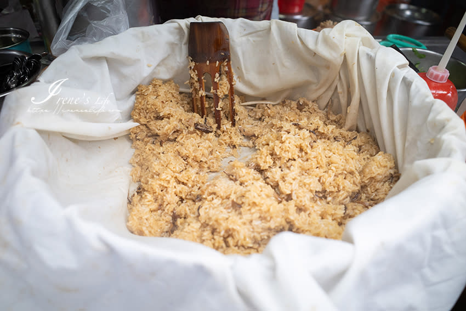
Tell me the distance from the camera to the point at 175,45. [mm] Tell me briefly. Answer: I'd estimate 696 mm.
I'm trying to figure out if the red squeeze bottle @ 441,85 or the point at 245,2 is closer to the camera. Which? Tell me briefly. Answer: The red squeeze bottle @ 441,85.
How far off is the red squeeze bottle @ 441,85 from the point at 245,2 in mm? Tell me briefly. Answer: ~493 mm
